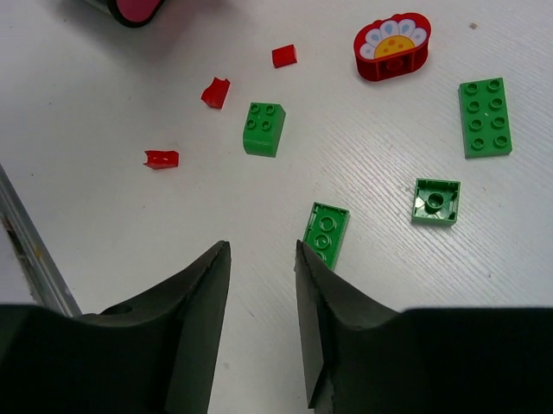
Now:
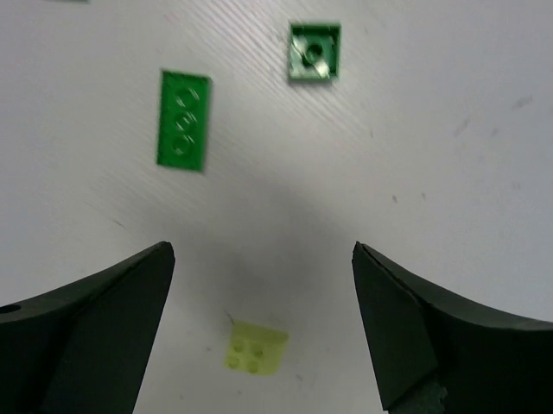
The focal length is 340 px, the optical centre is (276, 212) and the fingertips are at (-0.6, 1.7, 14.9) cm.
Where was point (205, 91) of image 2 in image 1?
[342, 221]
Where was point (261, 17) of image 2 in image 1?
[394, 174]
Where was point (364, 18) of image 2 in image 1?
[481, 180]
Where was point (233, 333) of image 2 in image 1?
out of view
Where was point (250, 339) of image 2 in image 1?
out of view
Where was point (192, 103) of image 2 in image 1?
[331, 228]
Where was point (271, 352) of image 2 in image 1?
out of view
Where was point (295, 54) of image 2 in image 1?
[420, 201]
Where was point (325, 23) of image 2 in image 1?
[446, 180]
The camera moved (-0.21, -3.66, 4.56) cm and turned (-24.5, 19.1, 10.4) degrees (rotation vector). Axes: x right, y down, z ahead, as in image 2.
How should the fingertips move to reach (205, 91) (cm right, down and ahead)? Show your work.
Same point in image 1: (342, 221)
Lens distortion: small
With the camera's turn undone = (342, 221) rotated by (24.5, -19.1, -10.4) degrees = (213, 65)
Parallax in y = 65 - 91 = -26 px
Pixels from centre = 65 - 212 = -147 px
Depth = (focal length × move down - pixels from centre × move ahead) / parallax = (340 × (-3.66) - (-147) × 4.56) / (-26) = (-1244.4 - (-670.32)) / (-26) = -574.08 / (-26) = 22.1 cm
Right of the camera = (x - centre x) × depth / focal length = (205 - 276) × 22.1 / 340 = -4.6 cm
Down from the camera = (y - centre y) × depth / focal length = (91 - 212) × 22.1 / 340 = -7.9 cm
From the fingertips = (right, down, depth) - fingertips = (-4.6, -7.9, 22.1) - (-0.6, 1.7, 14.9) = (-4.0, -9.6, 7.2) cm
Is that point where the fingertips would close? no
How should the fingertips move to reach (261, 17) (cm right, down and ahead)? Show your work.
Same point in image 1: (394, 174)
Lens distortion: small, but the shift is too small to rely on once the turn is undone
Depth ≈ 22.2 cm
Right of the camera ≈ -1.0 cm
Down from the camera ≈ -12.9 cm
From the fingertips = (right, down, depth) - fingertips = (-1.0, -12.9, 22.2) - (-0.6, 1.7, 14.9) = (-0.4, -14.6, 7.3) cm
Is that point where the fingertips would close? no
